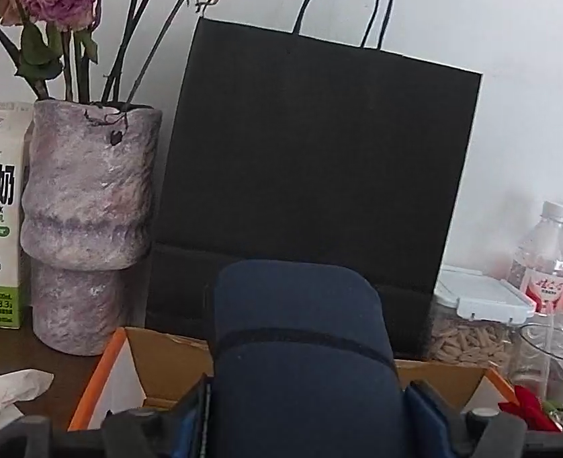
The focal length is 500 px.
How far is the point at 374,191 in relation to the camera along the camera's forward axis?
42.5cm

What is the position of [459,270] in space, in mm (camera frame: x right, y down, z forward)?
(203, 46, 546)

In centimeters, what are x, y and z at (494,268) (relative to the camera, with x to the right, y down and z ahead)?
(25.3, 4.4, 55.8)

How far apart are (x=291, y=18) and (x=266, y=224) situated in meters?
0.223

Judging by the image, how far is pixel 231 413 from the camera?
4.53 inches

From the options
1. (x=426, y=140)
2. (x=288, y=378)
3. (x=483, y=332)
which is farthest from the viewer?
(x=483, y=332)

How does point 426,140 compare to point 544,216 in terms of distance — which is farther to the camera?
point 544,216

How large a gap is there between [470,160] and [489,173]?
0.028m

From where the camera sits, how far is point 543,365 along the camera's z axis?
0.432m

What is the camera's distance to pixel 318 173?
1.397 feet

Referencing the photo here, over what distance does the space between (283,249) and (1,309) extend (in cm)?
30.8

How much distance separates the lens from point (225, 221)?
1.421ft

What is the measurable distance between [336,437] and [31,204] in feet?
1.321

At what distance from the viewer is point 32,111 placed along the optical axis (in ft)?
1.494

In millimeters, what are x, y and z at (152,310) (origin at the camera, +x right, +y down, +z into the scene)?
(-119, 73, 446)

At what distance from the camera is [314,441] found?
0.108 metres

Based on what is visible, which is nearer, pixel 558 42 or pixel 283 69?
pixel 283 69

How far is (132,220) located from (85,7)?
198mm

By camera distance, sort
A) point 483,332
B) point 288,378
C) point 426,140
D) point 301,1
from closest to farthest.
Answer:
point 288,378, point 426,140, point 483,332, point 301,1

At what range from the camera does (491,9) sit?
494mm

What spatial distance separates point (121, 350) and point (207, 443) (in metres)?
0.278

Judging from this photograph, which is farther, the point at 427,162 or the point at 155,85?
the point at 155,85

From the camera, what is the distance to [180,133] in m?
0.417
